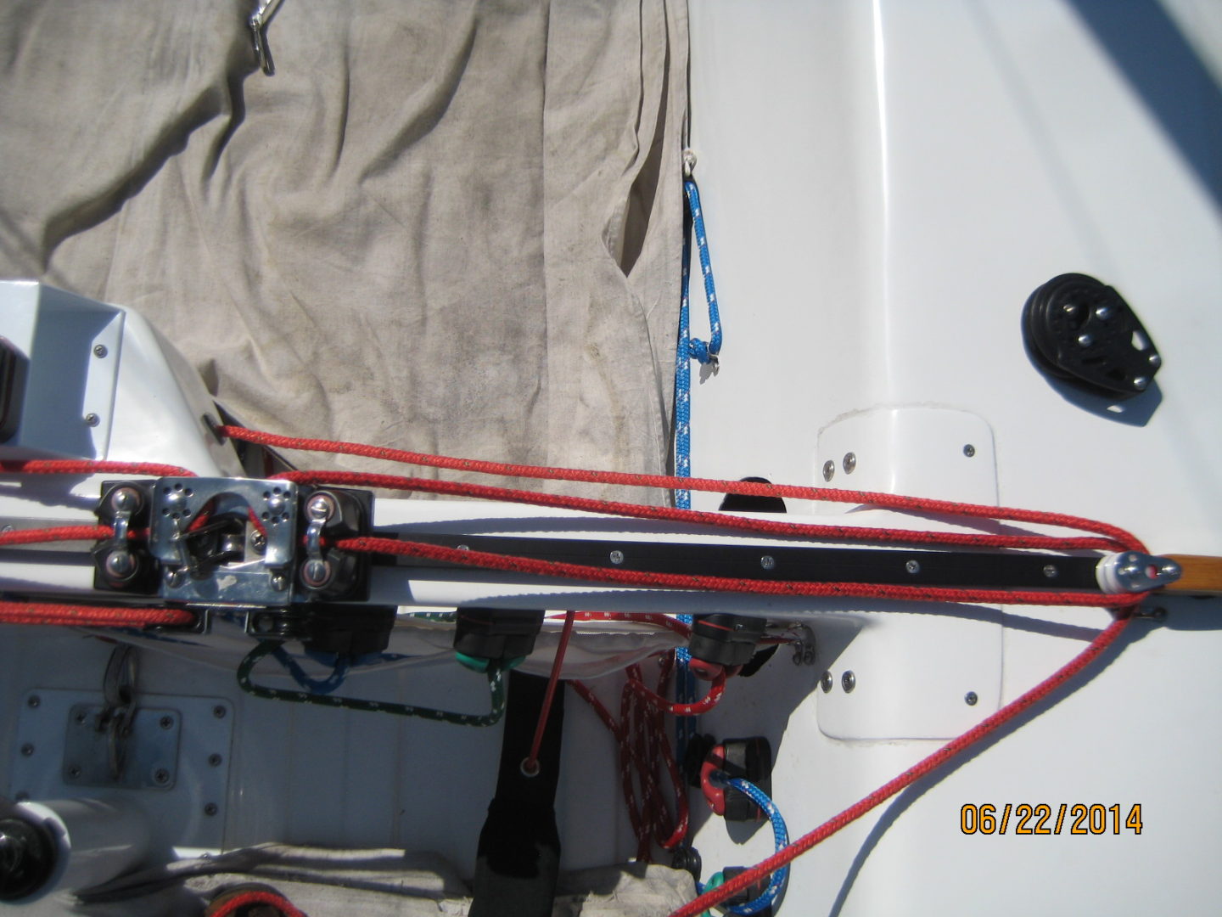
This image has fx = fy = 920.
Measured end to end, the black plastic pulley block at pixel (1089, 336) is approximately 3.8 in.
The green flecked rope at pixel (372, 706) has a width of 0.3 in.
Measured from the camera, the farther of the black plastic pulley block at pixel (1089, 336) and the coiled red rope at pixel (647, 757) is the coiled red rope.
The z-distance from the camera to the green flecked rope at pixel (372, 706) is 26.5 in.
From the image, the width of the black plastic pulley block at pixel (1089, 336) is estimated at 2.6 in.
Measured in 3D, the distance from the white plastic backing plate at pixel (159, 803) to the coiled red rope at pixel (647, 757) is 15.9 in.
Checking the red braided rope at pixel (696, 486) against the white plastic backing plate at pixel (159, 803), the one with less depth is the red braided rope.
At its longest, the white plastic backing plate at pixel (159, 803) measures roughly 7.0 in.
